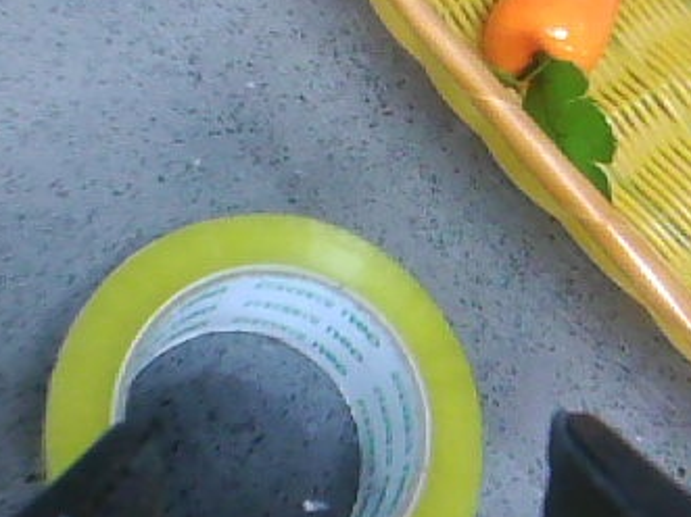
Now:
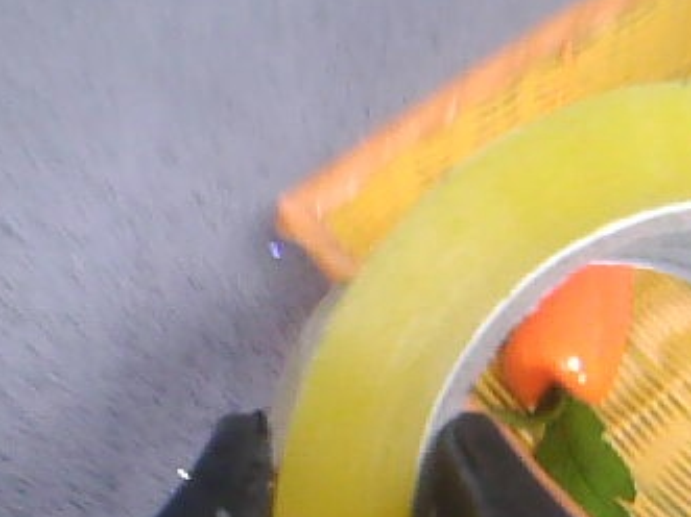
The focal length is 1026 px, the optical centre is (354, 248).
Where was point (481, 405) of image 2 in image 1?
[459, 78]
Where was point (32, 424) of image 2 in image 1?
out of view
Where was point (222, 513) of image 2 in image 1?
on the gripper
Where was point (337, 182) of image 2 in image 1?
out of view
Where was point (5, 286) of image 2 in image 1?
out of view
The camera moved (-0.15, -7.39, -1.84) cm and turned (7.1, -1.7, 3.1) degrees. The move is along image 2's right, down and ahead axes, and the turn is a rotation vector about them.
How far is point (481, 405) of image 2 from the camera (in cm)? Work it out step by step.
In image 1: (459, 78)
Lens distortion: small
Without the rotation = (459, 78) rotated by (-7.1, 1.7, -3.1) degrees = (482, 200)
Parallax in y = 200 − 405 = -205 px
Pixels from centre = 200 − 248 = -48 px
Depth = (focal length × move down − pixels from centre × move ahead) ÷ parallax = (1026 × (-7.39) − (-48) × (-1.84)) ÷ (-205) = (-7582.14 − 88.32) ÷ (-205) = -7670.46 ÷ (-205) = 37.4 cm
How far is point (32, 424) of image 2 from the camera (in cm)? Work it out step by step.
In image 1: out of view, so can't triangulate
Depth ≈ 34.6 cm
